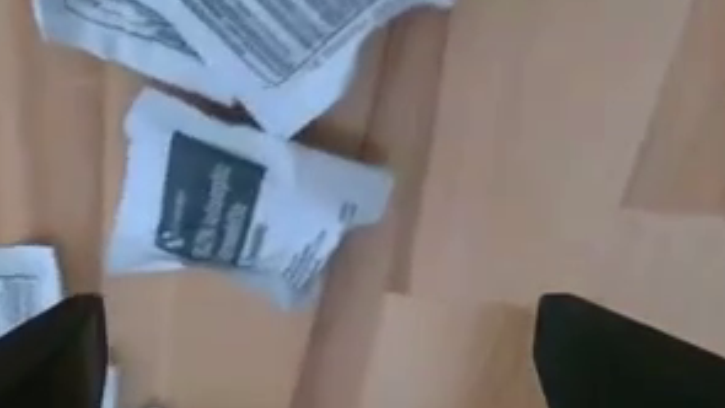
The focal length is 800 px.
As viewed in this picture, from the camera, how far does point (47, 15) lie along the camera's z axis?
0.495 ft

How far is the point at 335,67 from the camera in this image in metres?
0.152

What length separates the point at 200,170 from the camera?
0.550 ft

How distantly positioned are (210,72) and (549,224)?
8.1 centimetres

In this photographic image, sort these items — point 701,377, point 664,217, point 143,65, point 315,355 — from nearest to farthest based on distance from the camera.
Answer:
point 701,377, point 143,65, point 664,217, point 315,355

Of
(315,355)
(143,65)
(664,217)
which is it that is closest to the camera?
(143,65)

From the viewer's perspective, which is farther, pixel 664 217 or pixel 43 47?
pixel 664 217

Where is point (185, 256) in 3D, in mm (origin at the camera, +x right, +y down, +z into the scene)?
(-41, 12, 180)

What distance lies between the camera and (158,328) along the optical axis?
0.652 ft

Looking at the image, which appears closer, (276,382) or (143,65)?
(143,65)

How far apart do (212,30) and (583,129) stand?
0.078 metres

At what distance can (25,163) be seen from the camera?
0.174m

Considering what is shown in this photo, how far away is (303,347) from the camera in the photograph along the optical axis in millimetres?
201

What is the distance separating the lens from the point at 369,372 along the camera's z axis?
20.6 centimetres

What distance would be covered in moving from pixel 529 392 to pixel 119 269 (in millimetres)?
109

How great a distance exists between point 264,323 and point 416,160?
0.191ft

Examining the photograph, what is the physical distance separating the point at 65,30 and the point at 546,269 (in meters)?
0.118

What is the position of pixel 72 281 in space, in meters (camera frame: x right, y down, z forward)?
(-0.072, 0.019, 0.190)

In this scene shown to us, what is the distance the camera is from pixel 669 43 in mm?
161

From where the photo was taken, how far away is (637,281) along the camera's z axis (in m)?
0.191

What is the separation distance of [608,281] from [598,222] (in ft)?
0.055

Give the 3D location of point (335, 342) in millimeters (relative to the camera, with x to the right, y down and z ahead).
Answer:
(-7, 35, 200)

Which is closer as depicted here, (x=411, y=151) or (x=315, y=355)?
(x=411, y=151)
